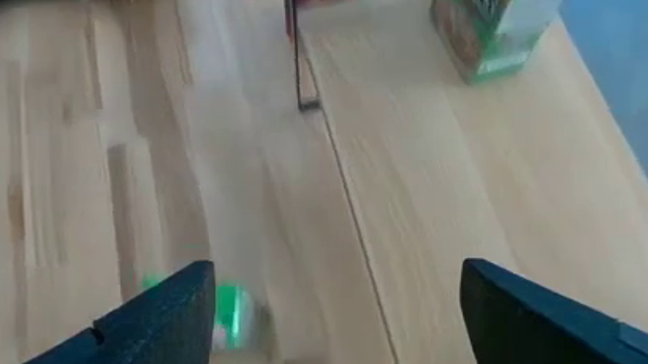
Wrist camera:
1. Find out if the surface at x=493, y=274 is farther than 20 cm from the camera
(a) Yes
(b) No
(b) No
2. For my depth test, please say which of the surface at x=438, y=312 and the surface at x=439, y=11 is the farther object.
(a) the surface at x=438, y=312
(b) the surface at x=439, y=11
(b) the surface at x=439, y=11
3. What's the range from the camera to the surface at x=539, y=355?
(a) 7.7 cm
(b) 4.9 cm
(a) 7.7 cm
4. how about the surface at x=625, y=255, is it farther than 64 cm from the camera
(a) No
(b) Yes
(a) No
